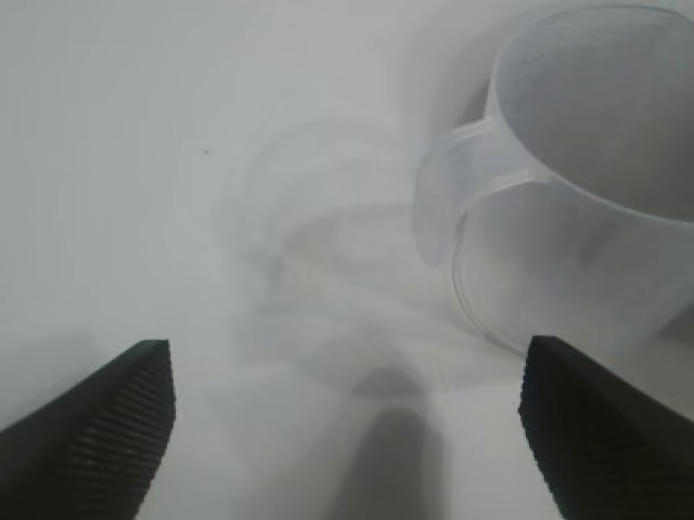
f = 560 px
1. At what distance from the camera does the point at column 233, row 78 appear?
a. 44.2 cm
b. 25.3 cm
b
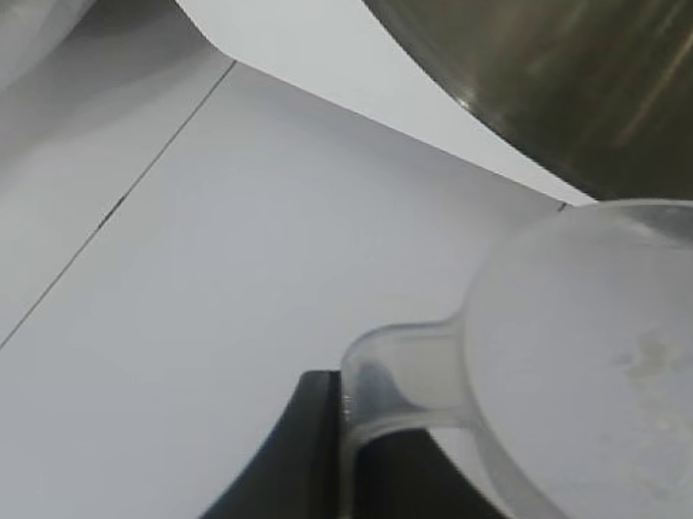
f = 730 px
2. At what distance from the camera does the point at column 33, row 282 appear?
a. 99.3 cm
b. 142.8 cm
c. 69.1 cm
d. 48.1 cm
c
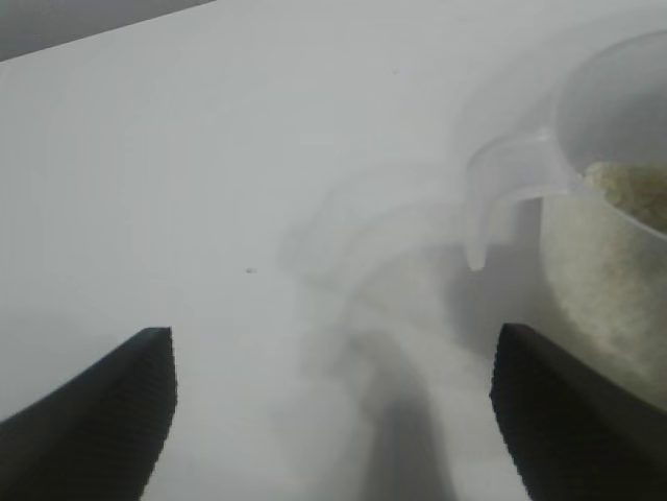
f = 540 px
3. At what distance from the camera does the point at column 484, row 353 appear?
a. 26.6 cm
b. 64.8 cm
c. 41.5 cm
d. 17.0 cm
d
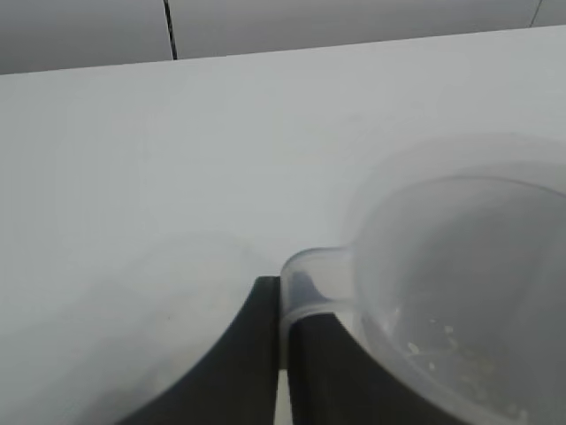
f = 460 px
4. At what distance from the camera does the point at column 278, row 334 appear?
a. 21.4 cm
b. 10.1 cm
b
